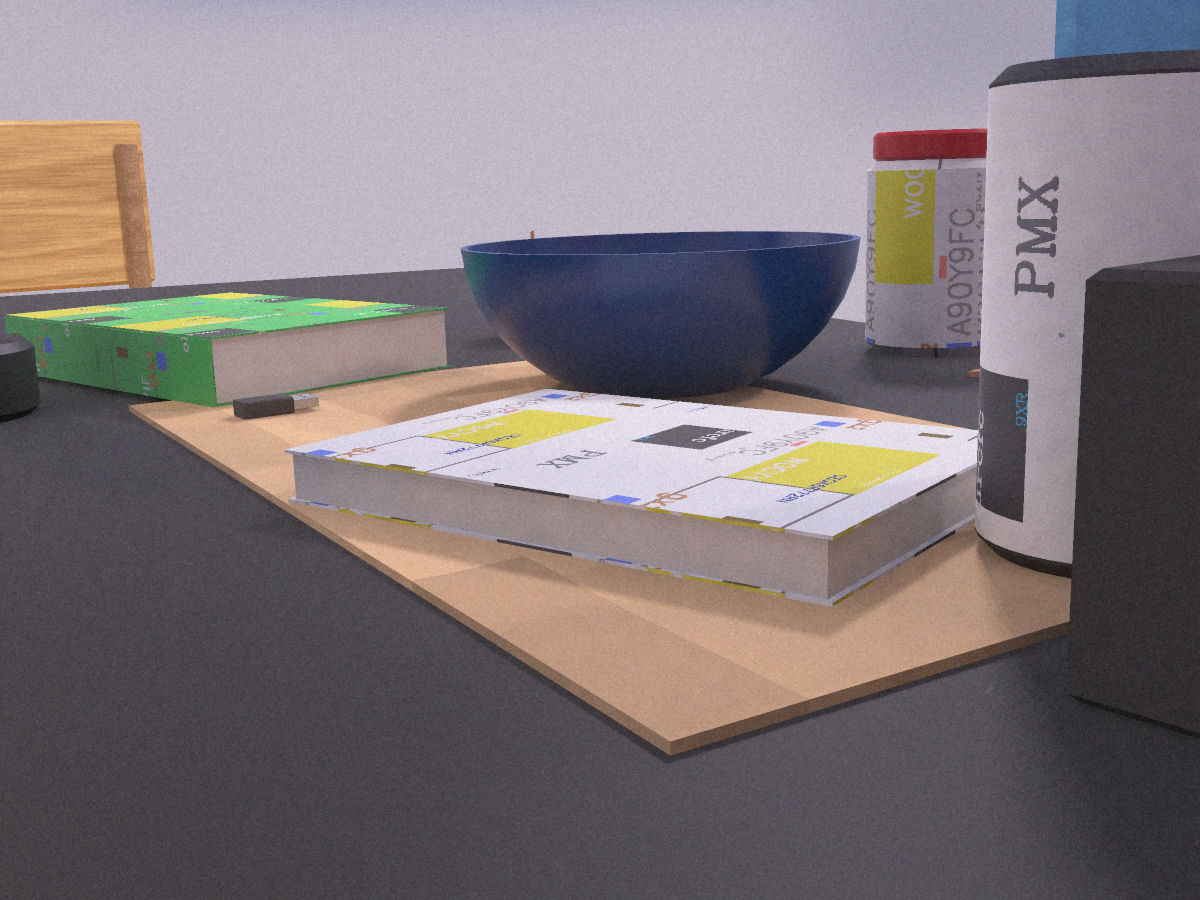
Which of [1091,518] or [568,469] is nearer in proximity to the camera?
[1091,518]

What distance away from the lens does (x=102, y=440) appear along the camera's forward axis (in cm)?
53.7

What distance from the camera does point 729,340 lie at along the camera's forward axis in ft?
1.770

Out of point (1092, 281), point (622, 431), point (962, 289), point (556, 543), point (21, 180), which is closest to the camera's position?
point (1092, 281)

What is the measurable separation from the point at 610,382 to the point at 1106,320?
0.347 meters

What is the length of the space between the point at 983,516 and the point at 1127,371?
10.8cm

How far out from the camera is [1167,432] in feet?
0.737

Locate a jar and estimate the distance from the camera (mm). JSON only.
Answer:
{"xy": [926, 242], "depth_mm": 677}

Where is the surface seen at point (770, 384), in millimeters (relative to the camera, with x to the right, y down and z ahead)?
(83, -32, 625)

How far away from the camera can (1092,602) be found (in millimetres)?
241

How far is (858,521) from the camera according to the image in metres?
0.306

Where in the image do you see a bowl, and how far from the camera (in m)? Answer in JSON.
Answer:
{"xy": [661, 305], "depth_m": 0.524}

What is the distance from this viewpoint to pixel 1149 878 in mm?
187

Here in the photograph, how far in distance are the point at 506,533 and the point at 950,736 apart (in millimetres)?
156

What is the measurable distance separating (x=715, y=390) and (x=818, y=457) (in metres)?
0.207

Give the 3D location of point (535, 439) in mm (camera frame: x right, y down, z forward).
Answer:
(-21, -3, 412)

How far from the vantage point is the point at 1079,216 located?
292 mm

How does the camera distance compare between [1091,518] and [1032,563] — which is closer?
[1091,518]

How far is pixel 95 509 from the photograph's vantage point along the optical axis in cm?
42.1
